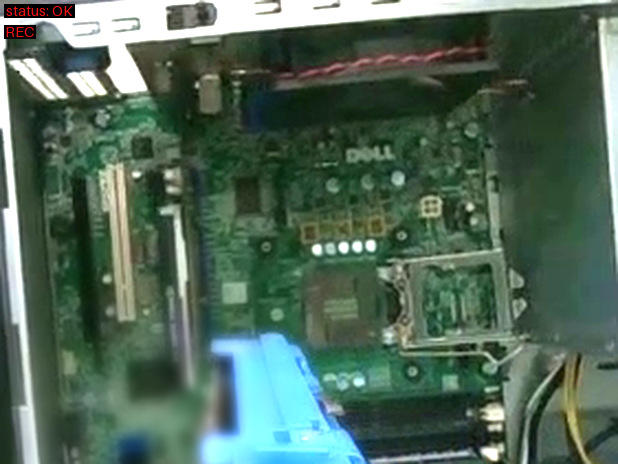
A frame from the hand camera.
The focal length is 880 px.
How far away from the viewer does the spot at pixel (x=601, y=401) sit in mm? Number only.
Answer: 503
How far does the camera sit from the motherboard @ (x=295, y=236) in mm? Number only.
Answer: 487
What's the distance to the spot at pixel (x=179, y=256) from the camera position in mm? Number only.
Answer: 412
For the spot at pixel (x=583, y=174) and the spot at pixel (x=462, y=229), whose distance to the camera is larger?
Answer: spot at pixel (x=462, y=229)
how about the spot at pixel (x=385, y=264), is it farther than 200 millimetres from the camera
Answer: Yes
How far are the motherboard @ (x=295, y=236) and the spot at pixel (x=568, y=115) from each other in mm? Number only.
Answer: 160
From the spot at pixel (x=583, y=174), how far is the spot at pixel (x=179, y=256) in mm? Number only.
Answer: 183
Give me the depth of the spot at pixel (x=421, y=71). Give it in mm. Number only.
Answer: 350
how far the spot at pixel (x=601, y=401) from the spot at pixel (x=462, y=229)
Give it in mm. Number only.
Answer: 126
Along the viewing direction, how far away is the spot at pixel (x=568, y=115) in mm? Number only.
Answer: 395
